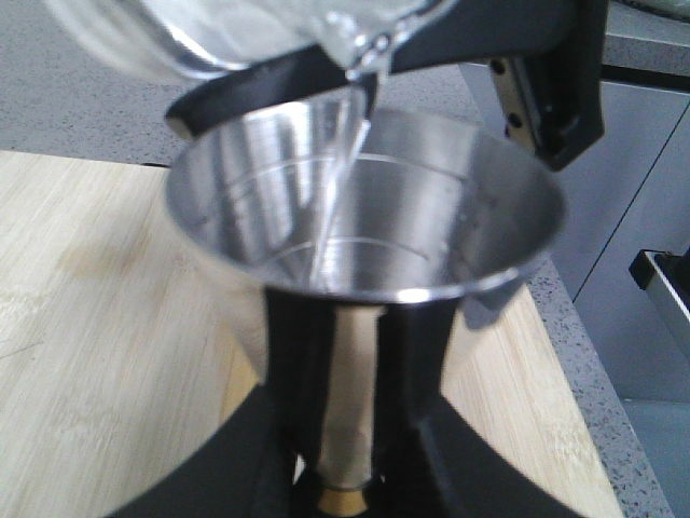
(1) Check: pixel x=16, y=38 nearer than 200mm to camera? Write 1 for yes and 0 for no.
Solution: 0
(2) Which is farther from the spot the photo was taken from, pixel x=356, y=270 or pixel x=150, y=349?
Solution: Pixel x=150, y=349
(3) For pixel x=484, y=230 and pixel x=123, y=256, whose distance to the camera is larger?
Solution: Pixel x=123, y=256
(4) Distance of pixel x=218, y=66 from the lens (mm)?
Solution: ~86mm
(5) Depth of pixel x=495, y=255 from the viewer (mm)?
Solution: ~105mm
(6) Distance of pixel x=484, y=230 relative to pixel x=218, y=66 (mm)?
Solution: ~60mm
